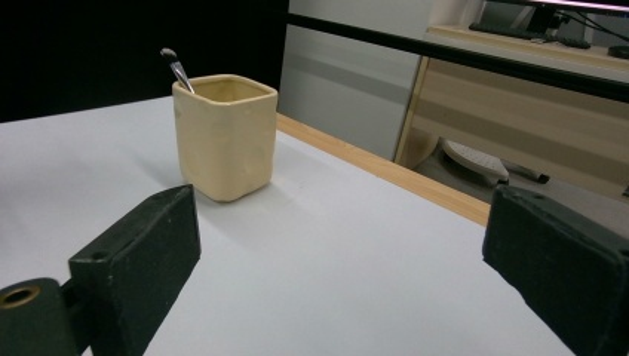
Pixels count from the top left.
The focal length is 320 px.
[INFO] the surface at [408, 111] camera range (cm): 144
[INFO] nearest pick (the surface at [503, 313], the surface at [290, 22]): surface at [503, 313]
[INFO] excess range of the surface at [564, 196] relative to the surface at [169, 260] (cm): 166
[INFO] closer to viewer the surface at [282, 340] vs the surface at [143, 36]: surface at [282, 340]
[INFO] the surface at [169, 260] to the surface at [408, 111] straight line (cm): 148
[INFO] distance from the surface at [503, 313] to the surface at [282, 340] (cm): 18
